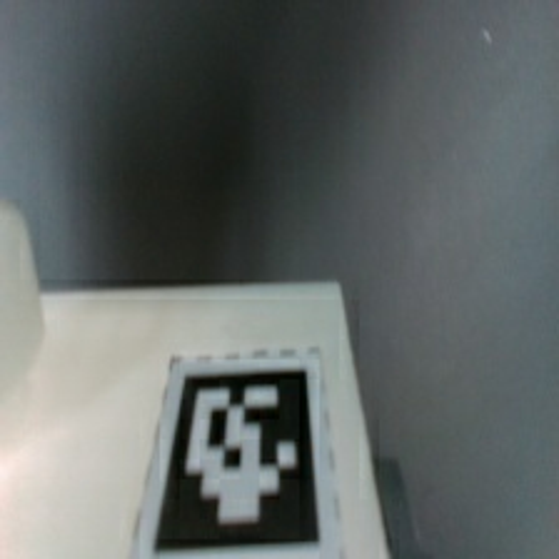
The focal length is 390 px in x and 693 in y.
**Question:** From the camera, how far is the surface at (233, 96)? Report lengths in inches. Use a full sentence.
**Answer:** Relative to the camera, the surface at (233, 96) sits at a depth of 4.5 in.

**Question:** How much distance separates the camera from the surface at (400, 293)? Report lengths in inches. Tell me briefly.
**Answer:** The depth of the surface at (400, 293) is 5.3 in.

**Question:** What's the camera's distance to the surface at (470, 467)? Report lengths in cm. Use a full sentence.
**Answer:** Along the camera's viewing axis, the surface at (470, 467) is 15.5 cm out.

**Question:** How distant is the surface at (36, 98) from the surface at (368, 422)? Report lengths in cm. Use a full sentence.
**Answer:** In the real scene, the surface at (368, 422) and the surface at (36, 98) are separated by 12.2 cm, point to point.

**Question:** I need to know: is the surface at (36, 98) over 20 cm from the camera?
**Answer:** no

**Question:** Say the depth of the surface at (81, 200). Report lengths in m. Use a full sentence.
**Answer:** Looking through the camera, the surface at (81, 200) is about 0.119 m away.

